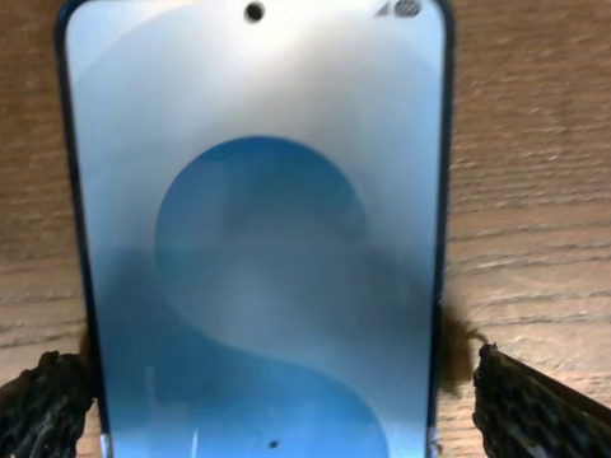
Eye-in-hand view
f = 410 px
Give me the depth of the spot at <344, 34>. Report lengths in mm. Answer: 86 mm, roughly.
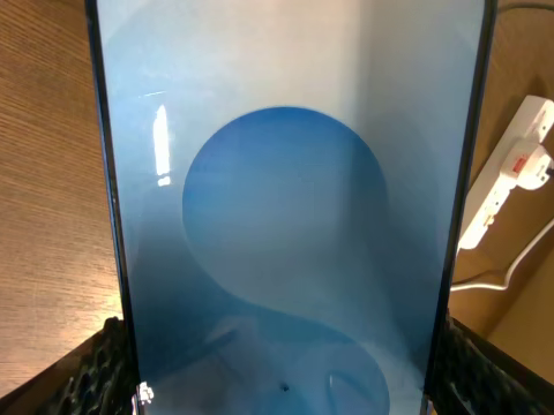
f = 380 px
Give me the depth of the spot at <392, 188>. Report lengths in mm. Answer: 80 mm, roughly.
